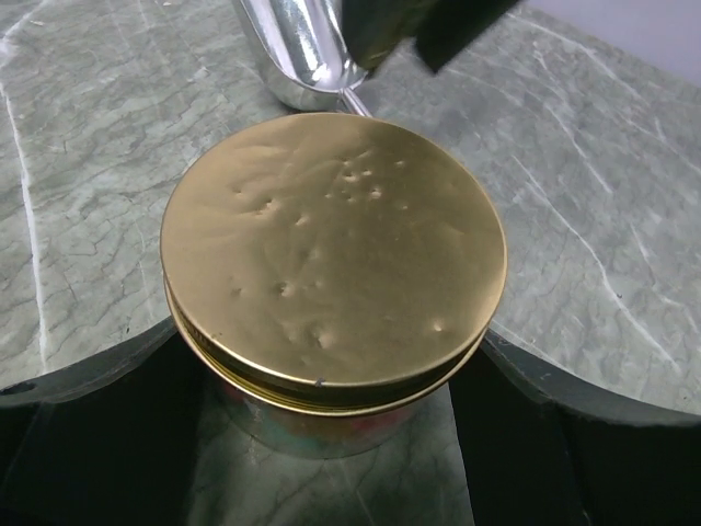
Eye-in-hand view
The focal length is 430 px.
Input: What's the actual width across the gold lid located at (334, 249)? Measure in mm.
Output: around 78 millimetres
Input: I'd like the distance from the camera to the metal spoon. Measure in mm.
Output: around 232 millimetres
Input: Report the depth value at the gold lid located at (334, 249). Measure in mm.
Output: around 97 millimetres
